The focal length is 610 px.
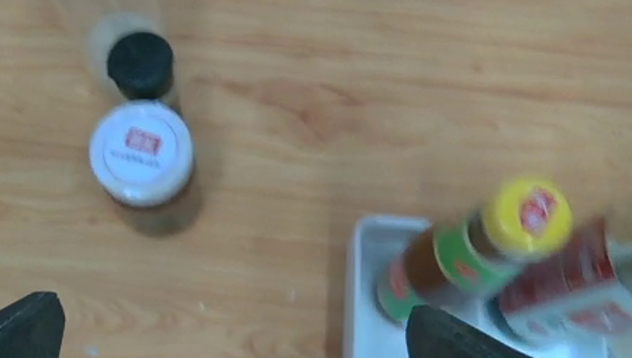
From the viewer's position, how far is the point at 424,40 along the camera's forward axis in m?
0.513

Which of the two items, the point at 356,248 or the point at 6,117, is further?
the point at 6,117

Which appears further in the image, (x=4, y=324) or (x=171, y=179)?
(x=171, y=179)

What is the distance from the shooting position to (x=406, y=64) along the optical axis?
0.504 meters

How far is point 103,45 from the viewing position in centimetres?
38.3

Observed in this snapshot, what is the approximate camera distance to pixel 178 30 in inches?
19.36

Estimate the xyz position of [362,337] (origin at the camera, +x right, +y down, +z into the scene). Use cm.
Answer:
(3.1, 11.0, 42.0)

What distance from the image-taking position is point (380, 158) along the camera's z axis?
1.552 ft

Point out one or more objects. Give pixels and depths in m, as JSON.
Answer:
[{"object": "white-capped jar", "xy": [141, 154], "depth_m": 0.351}]

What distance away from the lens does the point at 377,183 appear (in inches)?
18.32

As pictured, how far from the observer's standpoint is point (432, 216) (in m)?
0.461

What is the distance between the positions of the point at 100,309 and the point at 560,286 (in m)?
0.291

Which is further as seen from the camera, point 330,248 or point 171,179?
point 330,248

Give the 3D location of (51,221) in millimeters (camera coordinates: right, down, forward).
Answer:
(-195, 31, 425)

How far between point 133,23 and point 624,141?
0.375 meters

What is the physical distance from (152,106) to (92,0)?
0.068 meters

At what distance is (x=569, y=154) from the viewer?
491 millimetres

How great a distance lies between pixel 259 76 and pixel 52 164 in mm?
173
